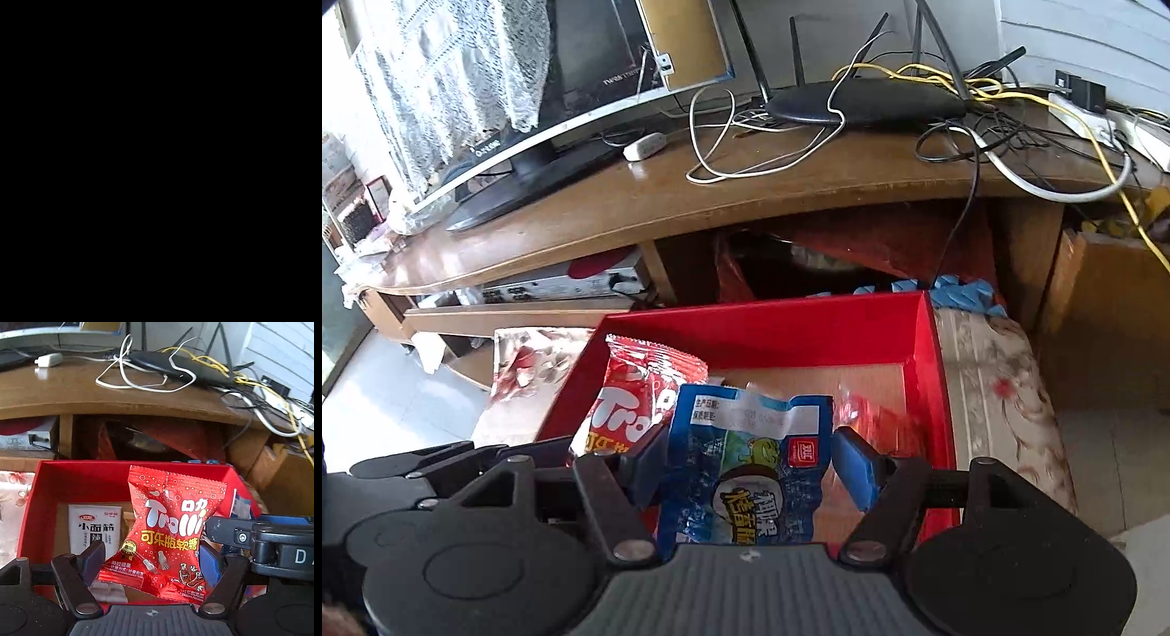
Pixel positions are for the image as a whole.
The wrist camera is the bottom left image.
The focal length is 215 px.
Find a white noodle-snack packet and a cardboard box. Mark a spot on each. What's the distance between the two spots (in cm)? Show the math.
White noodle-snack packet: at (94, 529), depth ≈ 25.4 cm
Cardboard box: at (296, 486), depth ≈ 42.7 cm
Gap across the image ≈ 41.6 cm
Depth gap = 42.7 - 25.4 = 17.3 cm
Straight-line distance = √(gap across the image² + depth gap²) = √(41.6² + 17.3²) = 45.1 cm
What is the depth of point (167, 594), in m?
0.13
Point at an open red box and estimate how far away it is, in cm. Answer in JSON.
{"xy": [43, 503], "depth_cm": 24.0}
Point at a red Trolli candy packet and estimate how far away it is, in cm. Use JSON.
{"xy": [169, 529], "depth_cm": 14.3}
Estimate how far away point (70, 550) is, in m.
0.22
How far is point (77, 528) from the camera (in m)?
0.25
